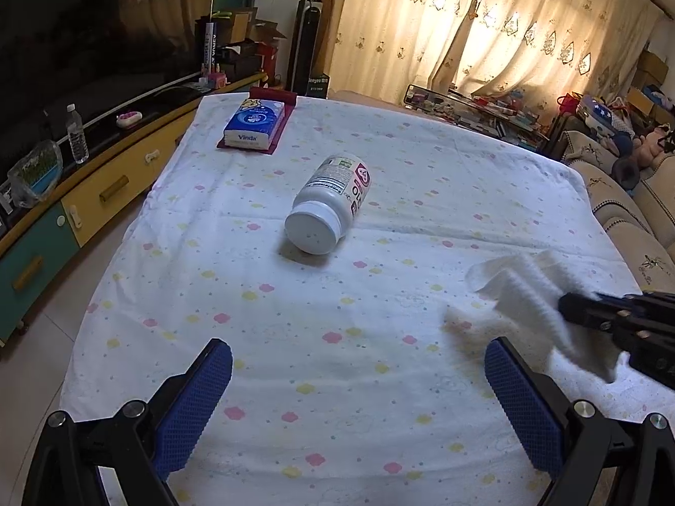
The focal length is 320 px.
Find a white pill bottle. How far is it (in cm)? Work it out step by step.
Pixel: (329, 204)
Opposite edges: (303, 185), (353, 222)
Apparent size = sqrt((353 - 303)**2 + (222 - 185)**2) = 62 px
True size ~ 4.5 cm
Distance from the camera = focal length * true size / apparent size = 320 * 4.5 / 62 = 23.2 cm
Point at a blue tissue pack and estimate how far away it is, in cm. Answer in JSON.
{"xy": [255, 123], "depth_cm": 31.1}
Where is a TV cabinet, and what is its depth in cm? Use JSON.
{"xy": [102, 186], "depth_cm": 90.1}
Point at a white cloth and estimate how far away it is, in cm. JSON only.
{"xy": [306, 380], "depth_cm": 16.6}
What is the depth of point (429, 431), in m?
0.16
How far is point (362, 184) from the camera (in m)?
0.25
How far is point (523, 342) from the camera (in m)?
0.20
